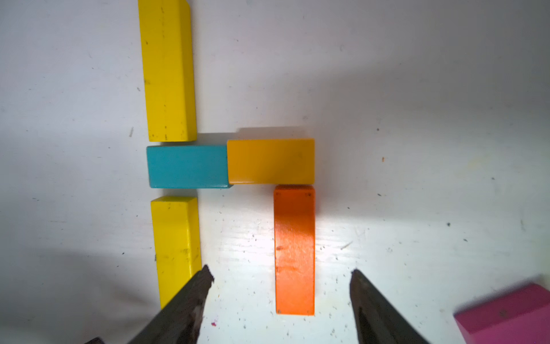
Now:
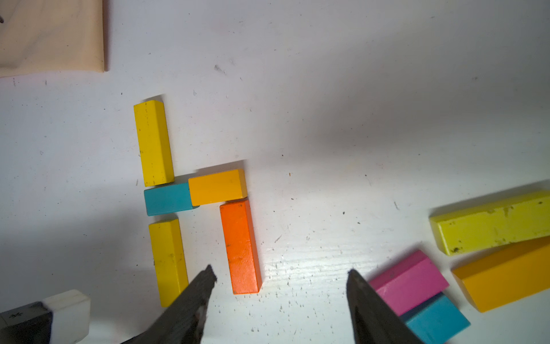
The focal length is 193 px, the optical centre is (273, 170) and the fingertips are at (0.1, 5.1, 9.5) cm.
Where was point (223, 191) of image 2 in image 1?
[283, 168]
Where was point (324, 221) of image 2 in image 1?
[418, 231]
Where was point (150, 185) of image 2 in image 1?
[159, 140]
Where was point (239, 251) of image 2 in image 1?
[293, 257]
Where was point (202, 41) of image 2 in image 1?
out of view
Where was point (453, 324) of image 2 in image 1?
out of view
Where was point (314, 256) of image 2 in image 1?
[393, 275]
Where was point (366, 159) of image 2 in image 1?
[500, 156]
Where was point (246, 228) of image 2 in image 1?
[310, 228]
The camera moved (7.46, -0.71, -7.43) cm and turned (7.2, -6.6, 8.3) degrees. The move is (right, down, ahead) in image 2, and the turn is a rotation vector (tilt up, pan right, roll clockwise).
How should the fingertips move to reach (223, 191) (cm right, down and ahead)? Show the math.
Same point in image 1: (283, 168)
Lens distortion: small
With the camera's turn undone = (283, 168) rotated by (-7.2, 6.6, -8.3) degrees = (307, 189)
Shift in x = 307 − 223 = 84 px
Pixels from centre = 307 − 273 = 34 px
Depth = (focal length × move right − pixels from centre × move ahead) ÷ shift = (193 × 7.46 − 34 × (-7.43)) ÷ 84 = (1439.78 − (-252.62)) ÷ 84 = 1692.4 ÷ 84 = 20.1 cm
Right of the camera ≈ -5.3 cm
Down from the camera ≈ 2.0 cm
Offset = (right, down, depth) − fingertips = (-5.3, 2.0, 20.1) − (0.1, 5.1, 9.5) = (-5.4, -3.1, 10.6) cm
Would the fingertips close on that exact spot? no
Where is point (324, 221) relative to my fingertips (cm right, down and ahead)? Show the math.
Same point in image 1: (418, 231)
Lens distortion: small
With the camera's turn undone = (418, 231) rotated by (-7.2, 6.6, -8.3) degrees = (475, 240)
Shift in x = 475 − 324 = 151 px
Pixels from centre = 475 − 273 = 202 px
Depth = (focal length × move right − pixels from centre × move ahead) ÷ shift = (193 × 7.46 − 202 × (-7.43)) ÷ 151 = (1439.78 − (-1500.86)) ÷ 151 = 2940.64 ÷ 151 = 19.5 cm
Right of the camera ≈ 5.2 cm
Down from the camera ≈ 4.7 cm
Offset = (right, down, depth) − fingertips = (5.2, 4.7, 19.5) − (0.1, 5.1, 9.5) = (5.1, -0.4, 10.0) cm
Would the fingertips close on that exact spot? no
